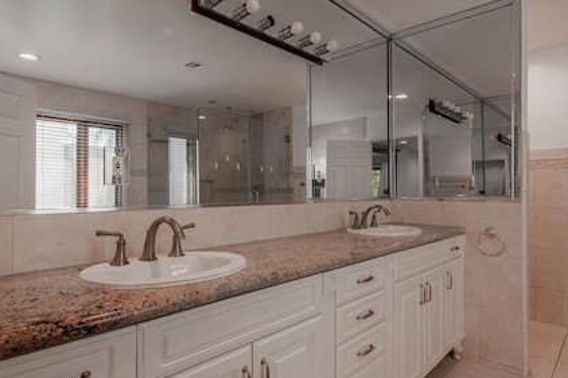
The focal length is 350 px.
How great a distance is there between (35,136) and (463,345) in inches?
102

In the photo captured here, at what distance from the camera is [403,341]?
1.69m

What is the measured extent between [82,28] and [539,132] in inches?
130

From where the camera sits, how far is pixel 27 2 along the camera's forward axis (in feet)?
3.78

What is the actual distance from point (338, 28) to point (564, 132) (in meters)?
2.09

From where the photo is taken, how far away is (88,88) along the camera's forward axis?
1.27 meters

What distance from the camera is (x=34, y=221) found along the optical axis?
115 centimetres

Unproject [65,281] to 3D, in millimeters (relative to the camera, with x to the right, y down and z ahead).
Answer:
(-603, 257, 1016)

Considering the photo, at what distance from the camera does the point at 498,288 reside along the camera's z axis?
7.05 ft

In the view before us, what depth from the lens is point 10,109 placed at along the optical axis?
1.13 metres

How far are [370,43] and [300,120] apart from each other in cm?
103

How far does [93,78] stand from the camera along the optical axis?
1280 mm

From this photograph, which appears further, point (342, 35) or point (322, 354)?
point (342, 35)

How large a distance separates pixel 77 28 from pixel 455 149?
7.94ft

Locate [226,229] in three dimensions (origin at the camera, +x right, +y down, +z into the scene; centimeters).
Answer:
(-26, 19, 165)

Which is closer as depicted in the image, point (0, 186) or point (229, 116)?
point (0, 186)

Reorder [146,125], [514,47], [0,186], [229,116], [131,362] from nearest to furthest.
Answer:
[131,362] < [0,186] < [146,125] < [229,116] < [514,47]

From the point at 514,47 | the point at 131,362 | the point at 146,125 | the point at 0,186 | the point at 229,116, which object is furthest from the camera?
the point at 514,47

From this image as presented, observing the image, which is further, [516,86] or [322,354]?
[516,86]

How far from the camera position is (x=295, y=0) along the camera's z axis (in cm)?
200

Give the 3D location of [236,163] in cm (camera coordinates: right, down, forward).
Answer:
(-22, -12, 170)

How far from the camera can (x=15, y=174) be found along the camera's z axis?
44.4 inches

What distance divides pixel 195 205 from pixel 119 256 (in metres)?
0.42
